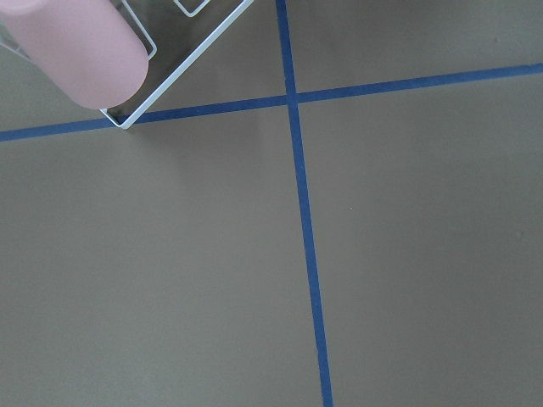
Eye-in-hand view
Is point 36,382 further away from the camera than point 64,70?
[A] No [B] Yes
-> [B] Yes
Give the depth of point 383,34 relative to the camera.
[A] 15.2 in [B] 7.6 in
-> [A] 15.2 in
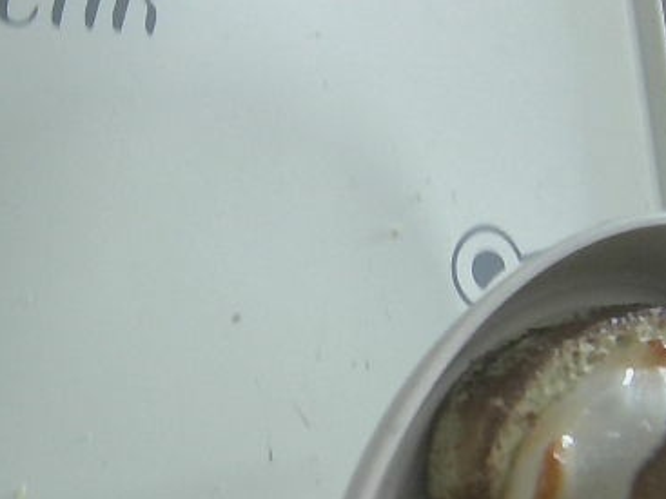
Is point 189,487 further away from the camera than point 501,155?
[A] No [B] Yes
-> [A] No
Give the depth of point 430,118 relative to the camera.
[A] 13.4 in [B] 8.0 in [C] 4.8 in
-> [A] 13.4 in
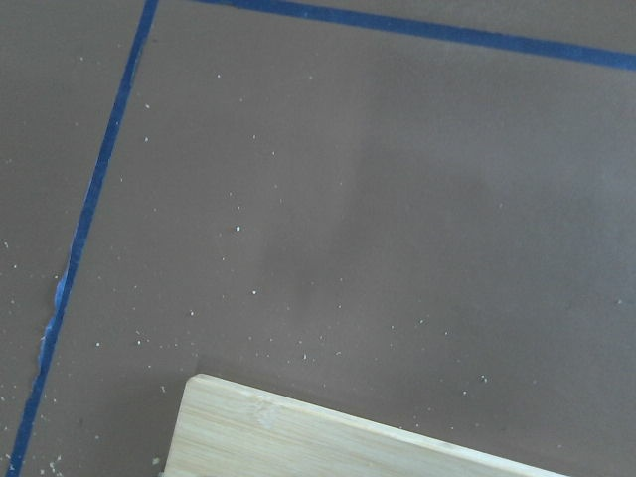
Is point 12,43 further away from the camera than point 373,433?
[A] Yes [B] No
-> [A] Yes
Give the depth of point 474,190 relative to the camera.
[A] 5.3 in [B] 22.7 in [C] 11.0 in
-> [C] 11.0 in
